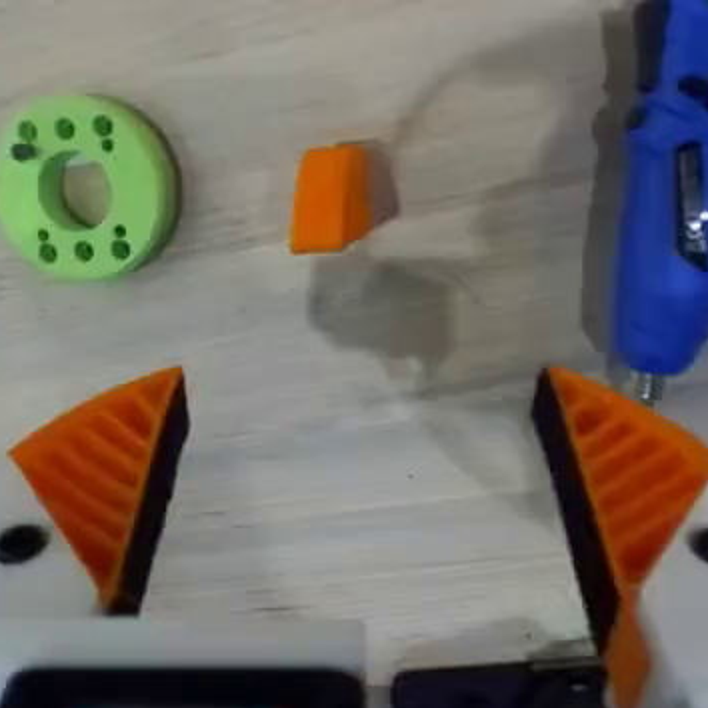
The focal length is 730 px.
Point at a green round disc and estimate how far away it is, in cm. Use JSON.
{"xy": [77, 127], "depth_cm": 34.1}
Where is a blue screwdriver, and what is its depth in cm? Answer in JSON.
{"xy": [705, 39], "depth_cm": 27.8}
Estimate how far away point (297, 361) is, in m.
0.374
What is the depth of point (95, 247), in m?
0.355
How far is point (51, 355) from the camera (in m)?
0.395
